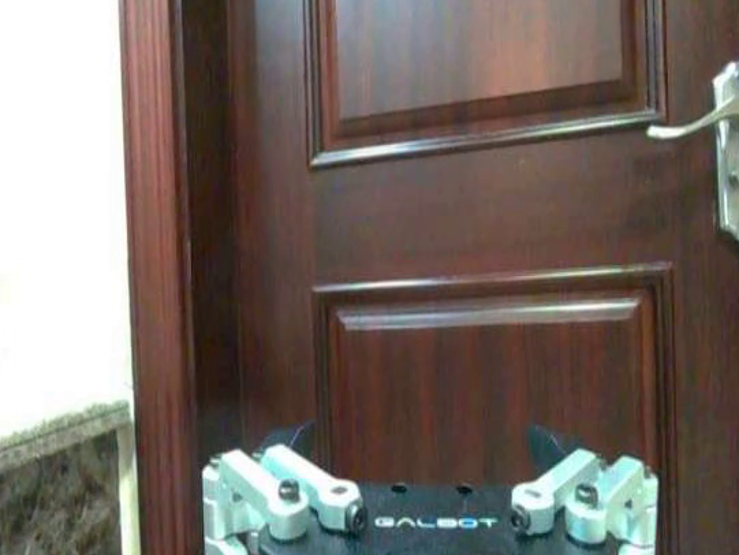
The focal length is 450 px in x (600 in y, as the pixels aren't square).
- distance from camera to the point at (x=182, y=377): 55.8 cm.
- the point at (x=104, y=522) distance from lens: 55.7 cm.
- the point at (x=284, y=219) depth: 64.0 cm.
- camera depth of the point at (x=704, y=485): 48.3 cm.
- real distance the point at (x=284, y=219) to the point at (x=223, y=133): 12.2 cm.
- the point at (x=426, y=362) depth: 58.2 cm.
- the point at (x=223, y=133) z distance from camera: 63.4 cm.
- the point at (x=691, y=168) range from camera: 48.8 cm.
